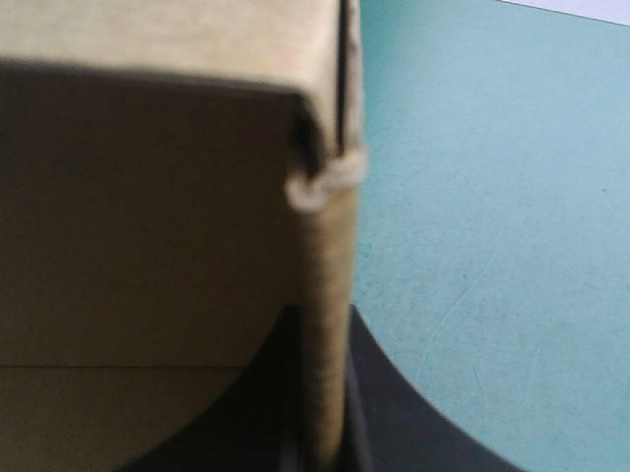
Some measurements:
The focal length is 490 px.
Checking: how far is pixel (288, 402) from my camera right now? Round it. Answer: 8 cm from the camera.
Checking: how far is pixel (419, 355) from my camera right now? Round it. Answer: 22 cm from the camera.
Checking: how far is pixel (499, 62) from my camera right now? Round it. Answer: 36 cm from the camera.
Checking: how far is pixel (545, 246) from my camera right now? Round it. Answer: 26 cm from the camera.
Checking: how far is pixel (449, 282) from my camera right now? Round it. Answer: 25 cm from the camera.
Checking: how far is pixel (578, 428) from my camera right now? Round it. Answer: 21 cm from the camera.
